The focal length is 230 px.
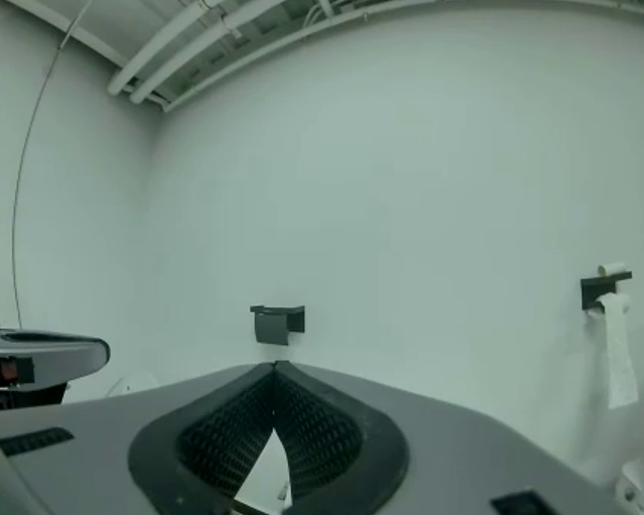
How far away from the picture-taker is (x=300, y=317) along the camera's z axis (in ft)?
2.67

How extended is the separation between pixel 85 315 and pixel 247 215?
3.654ft

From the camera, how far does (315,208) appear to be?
0.86m

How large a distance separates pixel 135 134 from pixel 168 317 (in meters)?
1.39

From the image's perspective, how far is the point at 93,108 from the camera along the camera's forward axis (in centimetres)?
86.0

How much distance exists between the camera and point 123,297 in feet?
3.56

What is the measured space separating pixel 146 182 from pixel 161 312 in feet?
3.24

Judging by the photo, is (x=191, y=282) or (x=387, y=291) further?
(x=191, y=282)

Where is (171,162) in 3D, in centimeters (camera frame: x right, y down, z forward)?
(-97.2, -64.0, 123.2)

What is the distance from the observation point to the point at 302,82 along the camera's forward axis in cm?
98.1

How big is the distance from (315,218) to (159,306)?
100.9cm

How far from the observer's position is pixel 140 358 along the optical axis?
1081mm

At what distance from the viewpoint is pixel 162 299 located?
1.07 meters

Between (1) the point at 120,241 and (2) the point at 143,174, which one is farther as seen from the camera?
(2) the point at 143,174

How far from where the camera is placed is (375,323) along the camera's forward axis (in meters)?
0.74

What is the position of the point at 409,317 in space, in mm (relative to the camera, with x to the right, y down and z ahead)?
(277, 185, 706)

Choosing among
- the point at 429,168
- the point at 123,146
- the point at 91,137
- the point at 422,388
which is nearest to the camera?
the point at 422,388
